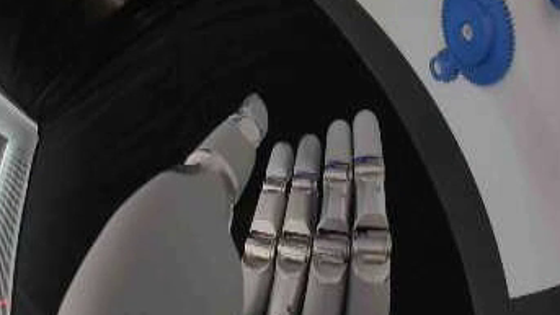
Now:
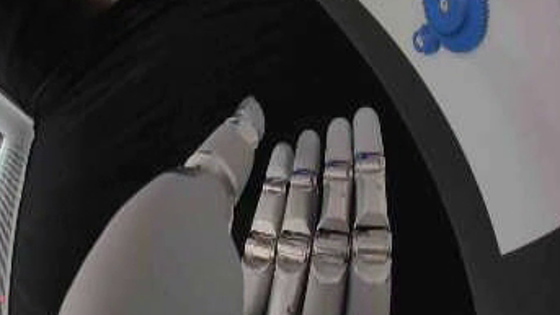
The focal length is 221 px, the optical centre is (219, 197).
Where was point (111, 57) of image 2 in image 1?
[115, 62]
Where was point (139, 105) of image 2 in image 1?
[142, 111]
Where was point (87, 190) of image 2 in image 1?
[89, 196]
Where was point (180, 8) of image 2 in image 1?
[184, 14]
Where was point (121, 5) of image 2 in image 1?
[126, 9]
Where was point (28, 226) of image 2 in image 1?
[31, 229]
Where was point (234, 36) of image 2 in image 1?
[238, 43]
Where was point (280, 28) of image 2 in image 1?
[285, 35]
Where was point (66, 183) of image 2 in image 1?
[68, 188]
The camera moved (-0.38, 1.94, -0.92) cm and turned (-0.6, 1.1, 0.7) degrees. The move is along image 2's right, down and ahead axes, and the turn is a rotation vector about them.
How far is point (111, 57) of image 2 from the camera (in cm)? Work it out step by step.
In image 1: (115, 62)
Lens distortion: too large to triangulate
Depth ≈ 109.0 cm
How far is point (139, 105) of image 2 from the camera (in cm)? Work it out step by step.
In image 1: (142, 111)
Lens distortion: too large to triangulate
Depth ≈ 87.7 cm
